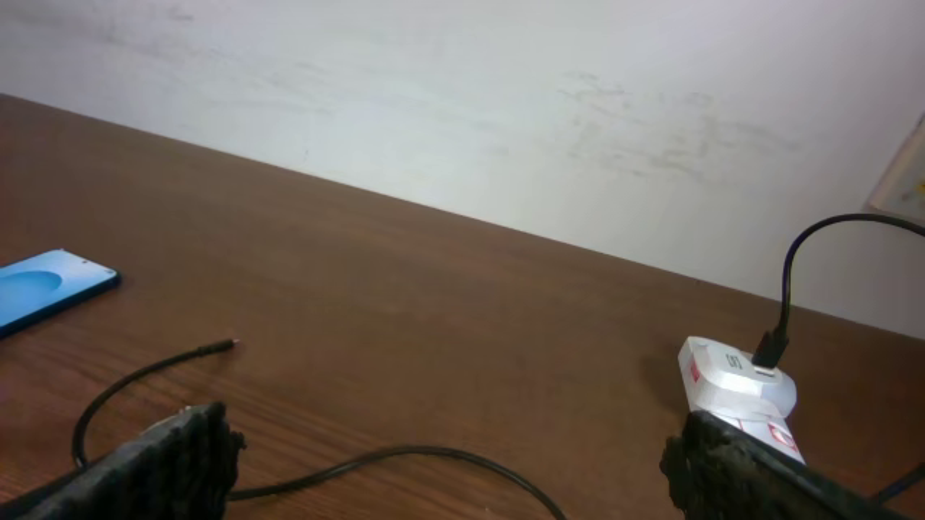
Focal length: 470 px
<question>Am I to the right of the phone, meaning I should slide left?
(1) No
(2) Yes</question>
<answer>2</answer>
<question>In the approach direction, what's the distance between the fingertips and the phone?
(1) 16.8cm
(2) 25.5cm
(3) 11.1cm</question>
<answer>2</answer>
